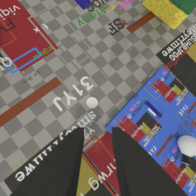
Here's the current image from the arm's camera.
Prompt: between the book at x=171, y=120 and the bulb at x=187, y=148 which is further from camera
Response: book

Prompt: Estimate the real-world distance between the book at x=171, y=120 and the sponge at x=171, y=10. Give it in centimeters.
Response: 20.5

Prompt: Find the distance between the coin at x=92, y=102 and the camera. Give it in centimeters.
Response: 17.6

